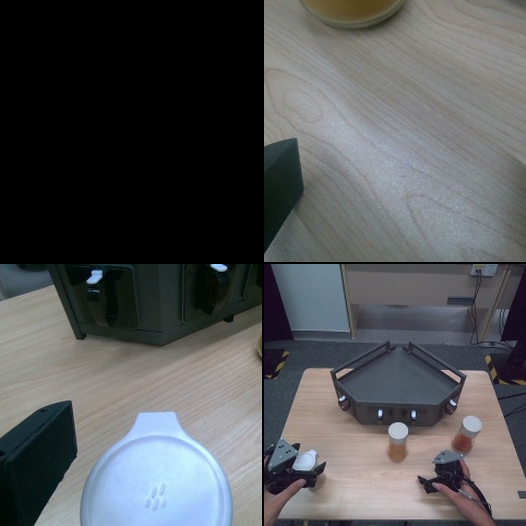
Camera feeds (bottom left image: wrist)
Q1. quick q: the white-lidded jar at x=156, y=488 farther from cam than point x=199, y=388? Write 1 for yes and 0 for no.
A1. 0

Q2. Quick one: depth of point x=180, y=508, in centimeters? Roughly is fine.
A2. 8

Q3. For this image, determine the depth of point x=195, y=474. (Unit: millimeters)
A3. 90

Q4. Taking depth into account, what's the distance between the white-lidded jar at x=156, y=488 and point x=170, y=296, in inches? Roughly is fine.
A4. 9

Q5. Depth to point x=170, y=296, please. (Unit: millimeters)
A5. 258

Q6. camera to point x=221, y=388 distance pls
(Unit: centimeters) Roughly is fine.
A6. 25

